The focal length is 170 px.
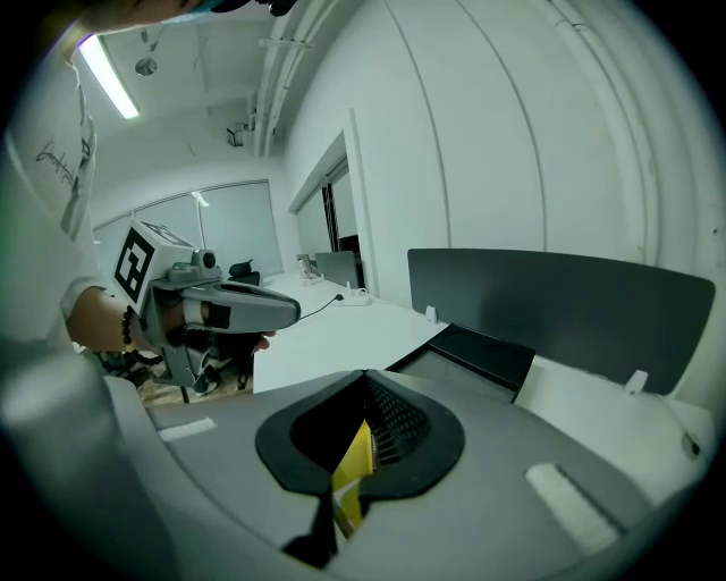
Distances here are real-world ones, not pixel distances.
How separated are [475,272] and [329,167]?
4.999 feet

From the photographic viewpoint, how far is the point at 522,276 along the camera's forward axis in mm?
295

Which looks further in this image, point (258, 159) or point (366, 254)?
point (258, 159)

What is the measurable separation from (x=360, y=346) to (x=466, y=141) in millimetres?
722

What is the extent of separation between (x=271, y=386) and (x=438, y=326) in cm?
52.4

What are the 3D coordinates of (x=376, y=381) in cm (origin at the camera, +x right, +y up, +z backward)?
(0.7, -5.7, -9.6)

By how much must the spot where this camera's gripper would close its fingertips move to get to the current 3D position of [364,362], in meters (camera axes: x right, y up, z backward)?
(0.007, -0.145, -0.323)

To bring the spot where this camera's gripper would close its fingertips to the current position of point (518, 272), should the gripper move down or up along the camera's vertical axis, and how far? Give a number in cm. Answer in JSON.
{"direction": "up", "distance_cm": 8.4}

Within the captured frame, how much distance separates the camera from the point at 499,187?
1.206ft

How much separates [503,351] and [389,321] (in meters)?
0.40

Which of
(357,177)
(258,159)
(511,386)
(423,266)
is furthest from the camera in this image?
(258,159)

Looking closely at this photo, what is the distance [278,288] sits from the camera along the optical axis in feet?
4.98

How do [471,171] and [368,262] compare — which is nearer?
[471,171]

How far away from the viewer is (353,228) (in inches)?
55.71

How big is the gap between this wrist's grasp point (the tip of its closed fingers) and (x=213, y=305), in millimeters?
124

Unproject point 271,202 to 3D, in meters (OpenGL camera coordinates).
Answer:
(-1.542, 1.404, -2.468)

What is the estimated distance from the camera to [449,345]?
32.7cm

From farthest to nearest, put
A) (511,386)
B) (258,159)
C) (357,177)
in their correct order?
(258,159) → (357,177) → (511,386)

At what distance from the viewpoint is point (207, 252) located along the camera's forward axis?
0.15m

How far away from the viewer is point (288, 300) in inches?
6.29

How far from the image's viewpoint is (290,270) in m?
2.76

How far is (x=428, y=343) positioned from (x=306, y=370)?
0.32m

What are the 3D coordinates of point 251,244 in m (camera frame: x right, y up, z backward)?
(-1.827, 0.688, -2.424)

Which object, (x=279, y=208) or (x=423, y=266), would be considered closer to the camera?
(x=423, y=266)

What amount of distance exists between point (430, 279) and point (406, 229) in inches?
11.48

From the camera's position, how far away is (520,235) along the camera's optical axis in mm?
363

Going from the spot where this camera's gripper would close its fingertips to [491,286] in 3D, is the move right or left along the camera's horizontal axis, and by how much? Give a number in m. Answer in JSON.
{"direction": "right", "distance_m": 0.318}
